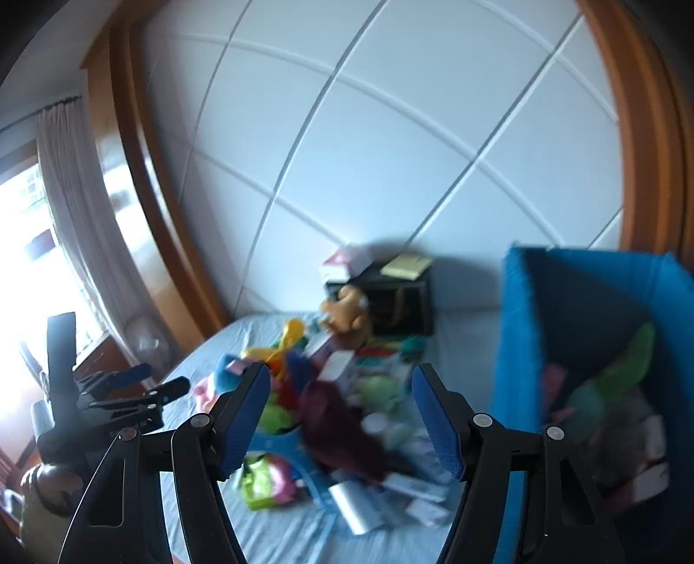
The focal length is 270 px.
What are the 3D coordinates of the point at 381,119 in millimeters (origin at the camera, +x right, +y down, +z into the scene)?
(94, -415, 546)

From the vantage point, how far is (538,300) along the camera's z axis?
405 millimetres

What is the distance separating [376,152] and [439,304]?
46.6 centimetres

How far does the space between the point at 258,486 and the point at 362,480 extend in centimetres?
20.1

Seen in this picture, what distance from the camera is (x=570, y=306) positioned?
374mm

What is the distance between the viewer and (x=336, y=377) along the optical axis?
498 millimetres

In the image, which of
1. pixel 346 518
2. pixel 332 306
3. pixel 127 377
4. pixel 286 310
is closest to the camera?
pixel 127 377

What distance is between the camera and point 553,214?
0.506 meters

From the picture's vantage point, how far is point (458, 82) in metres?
0.431

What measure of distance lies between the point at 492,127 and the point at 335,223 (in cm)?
49.8

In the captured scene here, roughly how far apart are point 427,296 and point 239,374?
1.497 ft

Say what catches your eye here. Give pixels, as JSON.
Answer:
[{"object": "blue bin", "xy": [515, 347]}, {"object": "bed", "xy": [277, 530]}]

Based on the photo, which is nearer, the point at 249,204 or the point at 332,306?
the point at 332,306

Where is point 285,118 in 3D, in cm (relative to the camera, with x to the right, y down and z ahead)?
(-15.6, -47.4, 61.0)

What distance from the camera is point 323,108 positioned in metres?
0.569

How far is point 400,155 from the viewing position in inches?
22.96

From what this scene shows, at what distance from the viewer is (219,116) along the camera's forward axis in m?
0.649

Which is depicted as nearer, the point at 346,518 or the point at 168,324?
the point at 346,518
